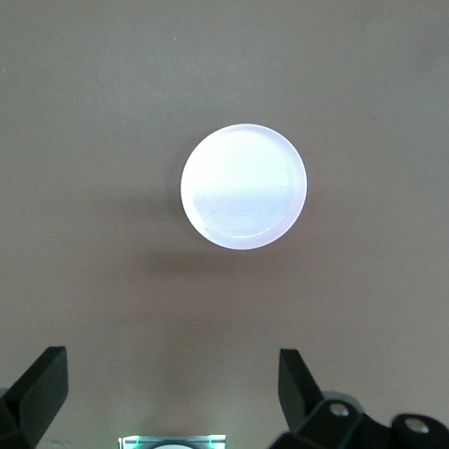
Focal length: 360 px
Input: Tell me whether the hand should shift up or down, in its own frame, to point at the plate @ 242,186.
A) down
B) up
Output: B
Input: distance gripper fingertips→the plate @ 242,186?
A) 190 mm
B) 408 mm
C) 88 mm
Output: B
